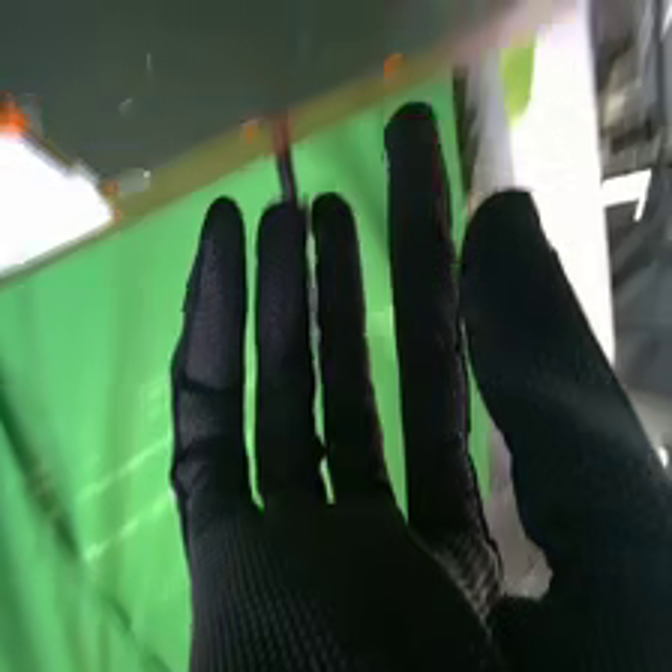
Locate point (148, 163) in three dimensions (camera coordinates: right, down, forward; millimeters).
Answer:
(-137, -69, 242)

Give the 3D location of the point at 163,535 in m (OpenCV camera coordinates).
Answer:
(-0.606, 0.391, 1.160)

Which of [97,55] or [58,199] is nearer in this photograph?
[97,55]

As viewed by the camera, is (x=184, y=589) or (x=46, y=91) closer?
(x=46, y=91)

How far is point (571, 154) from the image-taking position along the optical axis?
8.003 ft

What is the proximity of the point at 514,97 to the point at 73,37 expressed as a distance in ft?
9.129

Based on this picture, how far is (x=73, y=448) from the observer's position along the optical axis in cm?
106.3

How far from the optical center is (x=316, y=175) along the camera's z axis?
1.287m

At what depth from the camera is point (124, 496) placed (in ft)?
3.647

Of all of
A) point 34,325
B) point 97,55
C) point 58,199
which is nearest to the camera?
point 97,55

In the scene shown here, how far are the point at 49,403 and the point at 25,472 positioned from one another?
139 millimetres

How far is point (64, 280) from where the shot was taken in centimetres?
103.8

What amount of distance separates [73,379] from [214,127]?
3.644ft

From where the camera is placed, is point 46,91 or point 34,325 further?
point 34,325

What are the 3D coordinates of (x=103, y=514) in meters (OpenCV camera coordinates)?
(-0.769, 0.332, 1.096)

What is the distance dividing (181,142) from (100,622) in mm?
1269

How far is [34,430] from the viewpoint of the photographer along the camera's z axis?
1037 millimetres

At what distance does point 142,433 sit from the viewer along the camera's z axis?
1.120 meters

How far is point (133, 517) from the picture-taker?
1124 mm

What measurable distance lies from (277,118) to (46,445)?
46.29 inches

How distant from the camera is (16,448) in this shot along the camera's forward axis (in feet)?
3.382

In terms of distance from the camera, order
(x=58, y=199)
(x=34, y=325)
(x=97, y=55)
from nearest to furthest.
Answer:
(x=97, y=55)
(x=58, y=199)
(x=34, y=325)

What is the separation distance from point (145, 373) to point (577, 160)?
2826mm
